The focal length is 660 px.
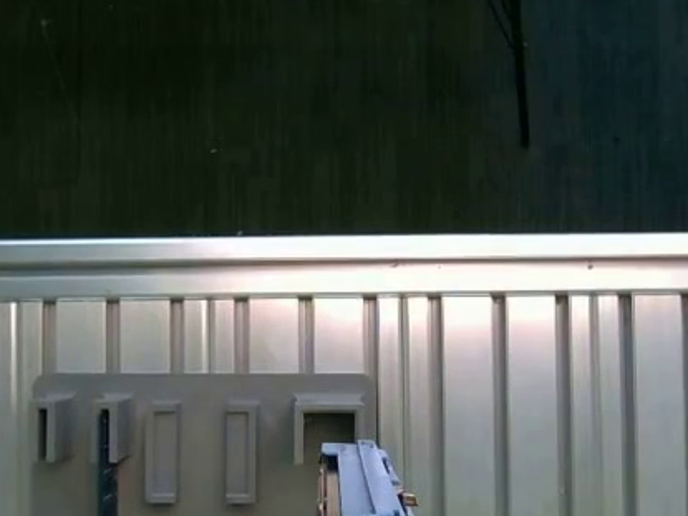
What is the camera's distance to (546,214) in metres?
1.248

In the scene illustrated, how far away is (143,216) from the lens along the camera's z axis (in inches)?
48.27

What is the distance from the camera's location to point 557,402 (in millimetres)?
402

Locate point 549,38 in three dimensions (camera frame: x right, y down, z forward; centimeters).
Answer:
(39.0, -41.3, 129.1)

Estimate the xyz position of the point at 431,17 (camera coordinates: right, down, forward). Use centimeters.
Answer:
(16.6, -45.2, 128.7)

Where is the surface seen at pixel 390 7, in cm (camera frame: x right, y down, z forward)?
(8.7, -47.1, 128.8)

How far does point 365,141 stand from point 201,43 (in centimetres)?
36.2

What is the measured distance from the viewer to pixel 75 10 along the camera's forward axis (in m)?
1.272

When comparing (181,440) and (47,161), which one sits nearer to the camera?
(181,440)

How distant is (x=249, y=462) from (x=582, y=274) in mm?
234

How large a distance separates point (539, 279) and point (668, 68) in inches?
42.59

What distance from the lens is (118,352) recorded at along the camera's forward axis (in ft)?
1.301

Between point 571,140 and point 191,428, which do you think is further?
point 571,140

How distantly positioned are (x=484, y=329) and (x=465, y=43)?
0.994 metres

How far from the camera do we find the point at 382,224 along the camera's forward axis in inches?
48.64

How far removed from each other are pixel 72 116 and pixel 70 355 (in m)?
0.973

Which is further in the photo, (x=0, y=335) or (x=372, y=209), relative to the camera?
(x=372, y=209)

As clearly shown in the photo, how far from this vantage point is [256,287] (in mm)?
404

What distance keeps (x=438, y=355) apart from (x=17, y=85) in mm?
1149

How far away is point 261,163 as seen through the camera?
1.244 meters

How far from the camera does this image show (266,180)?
1.240m
